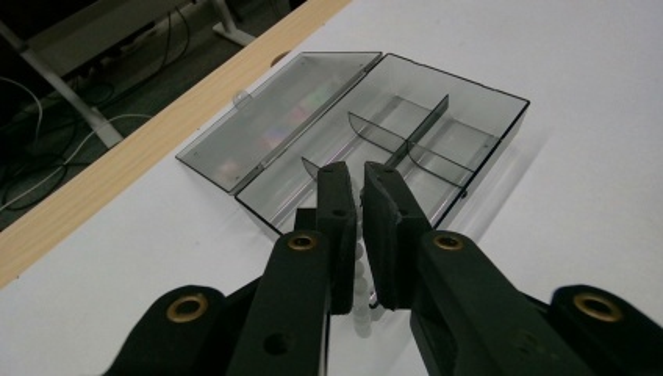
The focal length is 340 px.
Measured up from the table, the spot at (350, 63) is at 0.018 m.
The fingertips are 0.133 m off the table.
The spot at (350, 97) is 0.032 m above the table.
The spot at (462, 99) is 0.025 m above the table.
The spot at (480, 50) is 0.000 m above the table.
